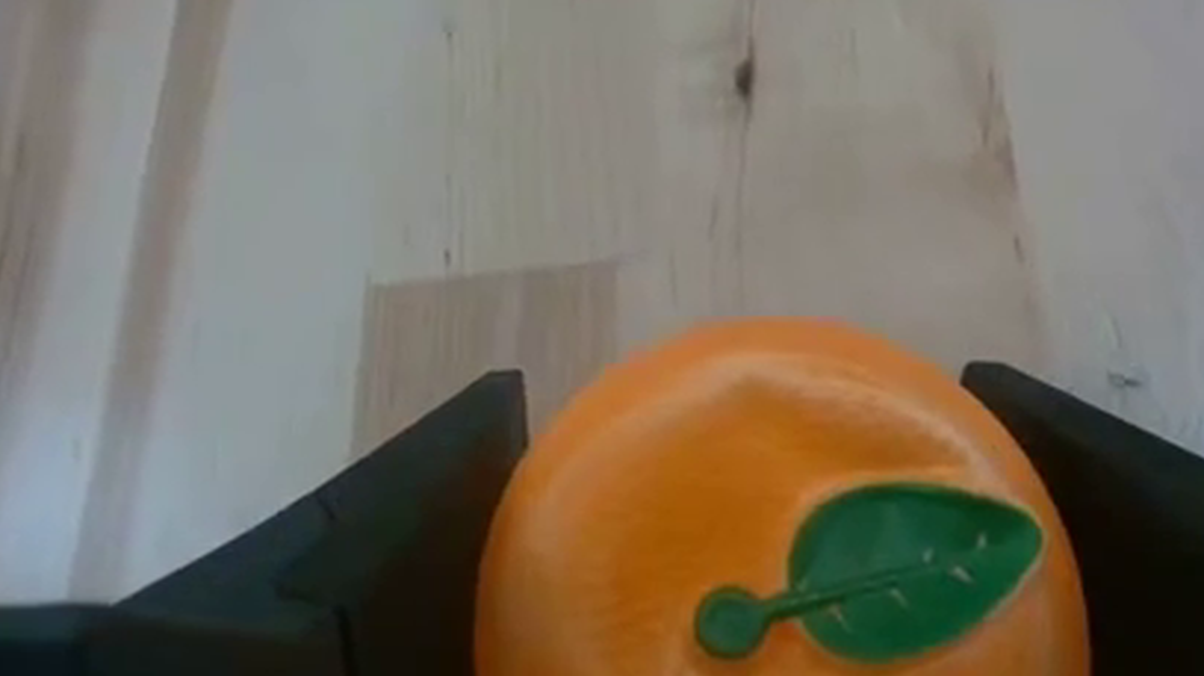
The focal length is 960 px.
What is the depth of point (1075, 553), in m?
0.082
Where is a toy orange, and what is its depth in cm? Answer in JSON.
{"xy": [786, 571], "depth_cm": 7.2}
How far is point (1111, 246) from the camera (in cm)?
11.1
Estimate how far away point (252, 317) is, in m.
0.138
